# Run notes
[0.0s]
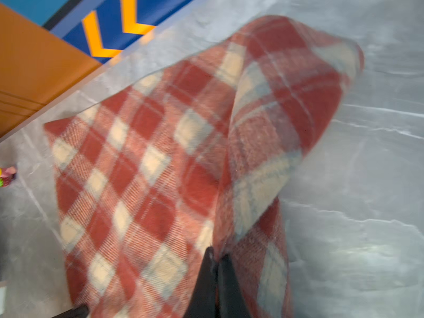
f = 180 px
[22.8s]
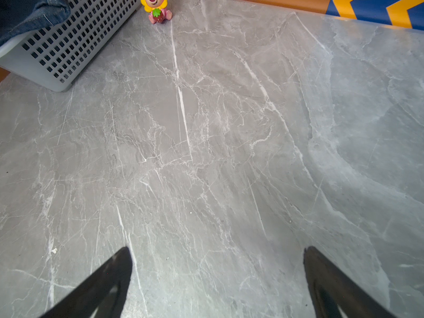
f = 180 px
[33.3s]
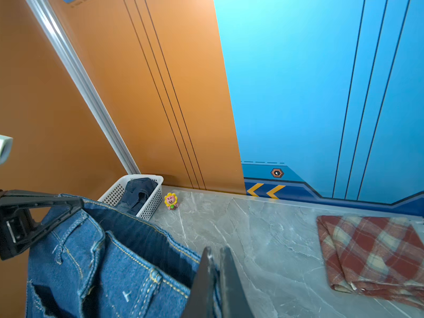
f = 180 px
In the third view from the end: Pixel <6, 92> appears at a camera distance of 38 cm.
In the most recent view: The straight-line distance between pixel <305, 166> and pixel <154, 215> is 63 cm.
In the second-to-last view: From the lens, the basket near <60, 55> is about 30 cm away.
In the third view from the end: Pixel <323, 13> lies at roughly 19 cm from the camera.
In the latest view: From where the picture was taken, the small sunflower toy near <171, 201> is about 78 cm away.
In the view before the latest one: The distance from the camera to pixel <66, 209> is 26 cm.
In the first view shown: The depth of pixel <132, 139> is 27 cm.
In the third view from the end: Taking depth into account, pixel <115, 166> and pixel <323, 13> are 33 cm apart.
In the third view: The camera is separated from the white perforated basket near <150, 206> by 75 cm.
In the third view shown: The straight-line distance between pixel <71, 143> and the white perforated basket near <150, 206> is 40 cm.
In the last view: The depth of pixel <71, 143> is 74 cm.
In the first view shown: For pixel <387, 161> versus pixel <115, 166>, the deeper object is pixel <115, 166>.
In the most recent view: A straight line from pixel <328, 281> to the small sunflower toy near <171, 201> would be 59 cm long.
